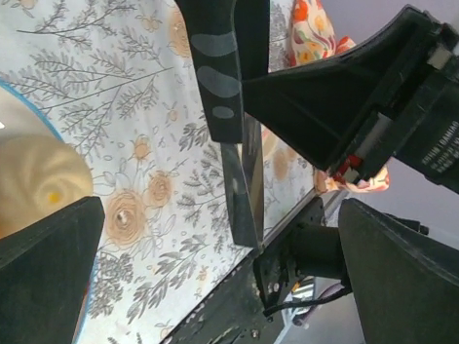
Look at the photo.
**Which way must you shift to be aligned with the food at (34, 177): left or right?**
Left

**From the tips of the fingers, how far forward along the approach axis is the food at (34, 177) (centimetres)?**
3.8 centimetres

